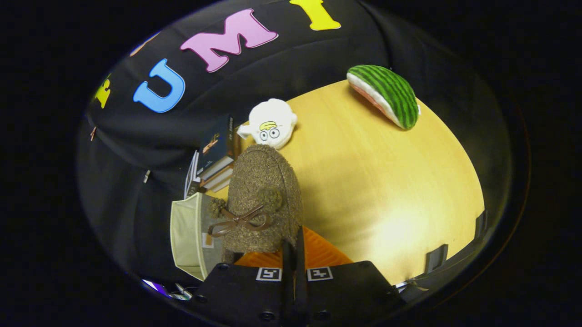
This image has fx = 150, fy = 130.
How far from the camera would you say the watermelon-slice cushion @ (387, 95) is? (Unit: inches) 10.7 in
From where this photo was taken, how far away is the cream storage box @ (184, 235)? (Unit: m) 0.332 m
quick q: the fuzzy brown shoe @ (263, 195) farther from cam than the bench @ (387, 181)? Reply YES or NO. NO
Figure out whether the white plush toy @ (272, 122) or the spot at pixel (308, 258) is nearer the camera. the spot at pixel (308, 258)
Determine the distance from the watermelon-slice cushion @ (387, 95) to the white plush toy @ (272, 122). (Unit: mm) 332 mm
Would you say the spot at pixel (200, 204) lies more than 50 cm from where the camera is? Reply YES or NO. NO
